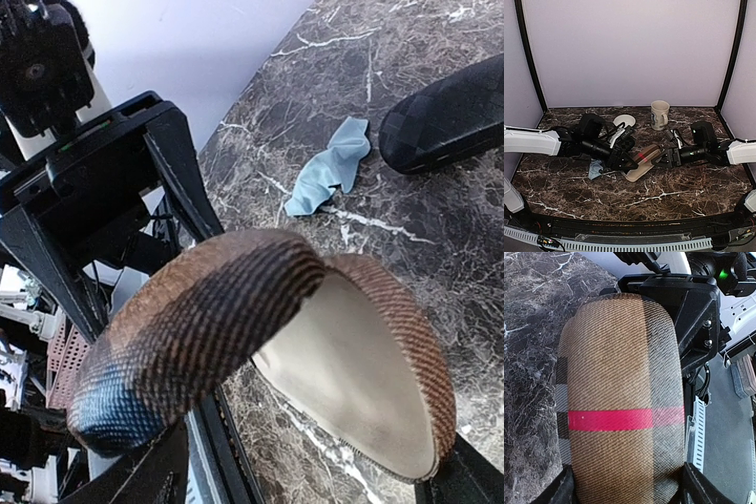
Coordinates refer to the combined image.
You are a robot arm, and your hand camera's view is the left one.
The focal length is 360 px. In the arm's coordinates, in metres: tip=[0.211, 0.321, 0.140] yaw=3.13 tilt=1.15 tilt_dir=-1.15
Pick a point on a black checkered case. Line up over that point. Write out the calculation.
Black checkered case: at (477, 105)
Going straight down, the gripper lands at: (300, 435)
Gap right in the picture ≈ 0.072 m
Gap up in the picture ≈ 0.185 m
Picture right, in the arm's axes = (cos(yaw), sin(yaw)) = (cos(3.13), sin(3.13)) = (-1.000, 0.012)
Picture up, in the arm's axes = (-sin(yaw), cos(yaw)) = (-0.012, -1.000)
Move = gap right · picture right + gap up · picture up = 0.072 · (-1.000, 0.012) + 0.185 · (-0.012, -1.000) = (-0.074, -0.184) m
Goal = tip + move = (0.211, 0.321) + (-0.074, -0.184) = (0.137, 0.137) m
Distance to move = √((-0.074)² + (-0.184)²) = 0.198 m
Already lined up (within 0.02 m)? 0.198 ≥ 0.02, so no
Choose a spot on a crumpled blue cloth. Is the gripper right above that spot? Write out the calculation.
Crumpled blue cloth: at (330, 168)
Going straight down, the gripper lands at: (300, 435)
Gap right in the picture ≈ -0.066 m (measured in the arm's xy plane; from this camera angle, the point appears right of the landing spot)
Gap up in the picture ≈ 0.220 m
Picture right, in the arm's axes = (cos(yaw), sin(yaw)) = (cos(3.13), sin(3.13)) = (-1.000, 0.012)
Picture up, in the arm's axes = (-sin(yaw), cos(yaw)) = (-0.012, -1.000)
Move = gap right · picture right + gap up · picture up = -0.066 · (-1.000, 0.012) + 0.220 · (-0.012, -1.000) = (0.063, -0.221) m
Goal = tip + move = (0.211, 0.321) + (0.063, -0.221) = (0.274, 0.100) m
Distance to move = √(0.063² + (-0.221)²) = 0.230 m
Lined up (within 0.02 m)? 0.230 ≥ 0.02, so no
